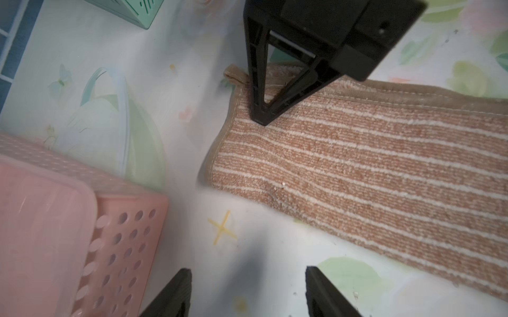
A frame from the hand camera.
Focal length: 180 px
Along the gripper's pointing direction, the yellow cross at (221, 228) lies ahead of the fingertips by 59 mm.
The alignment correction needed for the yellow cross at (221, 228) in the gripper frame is 27 mm left and 35 mm down.
